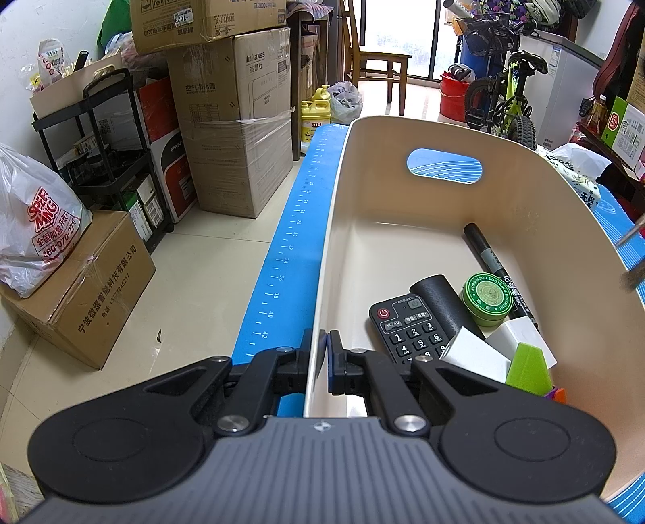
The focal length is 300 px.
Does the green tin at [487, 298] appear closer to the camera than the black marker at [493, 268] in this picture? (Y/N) Y
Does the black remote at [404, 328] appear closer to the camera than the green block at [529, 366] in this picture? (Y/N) N
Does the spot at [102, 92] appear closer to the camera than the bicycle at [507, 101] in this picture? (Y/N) Y
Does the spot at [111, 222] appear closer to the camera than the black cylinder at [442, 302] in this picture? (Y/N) N
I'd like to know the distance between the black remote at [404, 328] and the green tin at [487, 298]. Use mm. approx. 79 mm
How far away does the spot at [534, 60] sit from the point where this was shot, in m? approx. 0.530 m
